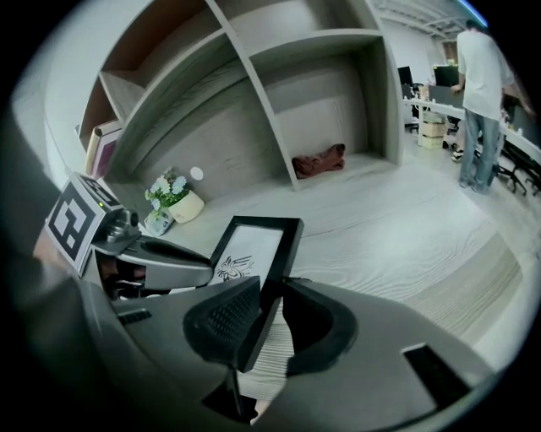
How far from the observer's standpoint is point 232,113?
278mm

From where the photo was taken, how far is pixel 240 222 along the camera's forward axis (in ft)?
0.576

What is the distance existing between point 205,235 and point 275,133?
28.4 cm

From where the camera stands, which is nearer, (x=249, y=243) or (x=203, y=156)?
(x=249, y=243)

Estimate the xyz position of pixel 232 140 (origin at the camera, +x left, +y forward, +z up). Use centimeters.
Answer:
(10.5, 32.9, 21.7)

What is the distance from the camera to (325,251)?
0.158 meters

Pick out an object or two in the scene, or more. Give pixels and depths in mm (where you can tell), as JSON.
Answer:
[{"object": "person", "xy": [482, 84]}, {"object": "brown cloth", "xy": [319, 160], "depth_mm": 295}]

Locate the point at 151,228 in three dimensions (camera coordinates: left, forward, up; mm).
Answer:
(482, 407, -56)

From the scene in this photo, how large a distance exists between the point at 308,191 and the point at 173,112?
432 millimetres

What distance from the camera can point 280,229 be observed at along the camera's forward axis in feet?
0.467

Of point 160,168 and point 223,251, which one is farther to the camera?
point 160,168

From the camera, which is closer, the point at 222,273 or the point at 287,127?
the point at 222,273

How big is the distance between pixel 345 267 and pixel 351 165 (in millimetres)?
267

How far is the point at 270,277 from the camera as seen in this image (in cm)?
12.1

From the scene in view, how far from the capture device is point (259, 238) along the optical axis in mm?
148

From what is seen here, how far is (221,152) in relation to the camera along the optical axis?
353 mm

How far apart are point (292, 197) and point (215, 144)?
282 mm

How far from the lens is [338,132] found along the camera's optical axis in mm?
293
